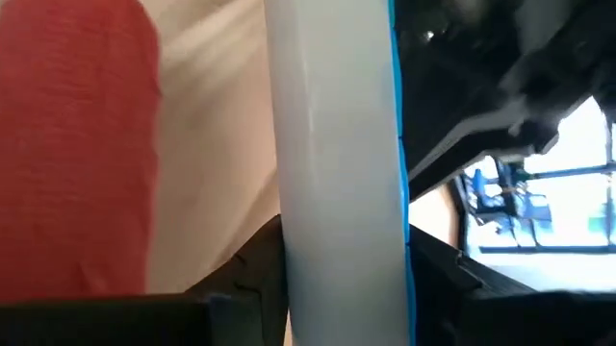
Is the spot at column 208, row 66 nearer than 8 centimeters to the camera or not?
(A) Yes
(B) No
B
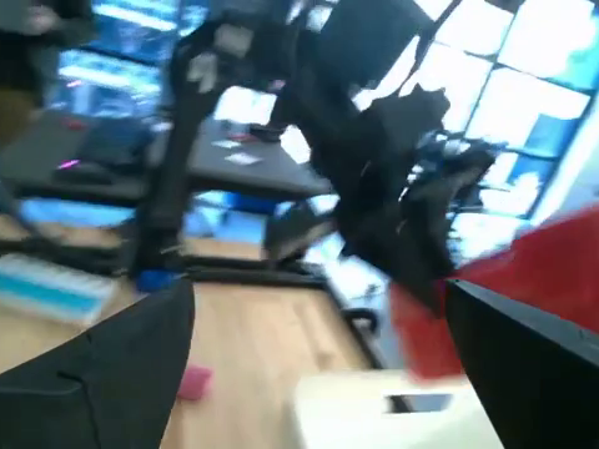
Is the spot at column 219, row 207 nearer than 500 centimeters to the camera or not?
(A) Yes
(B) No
A
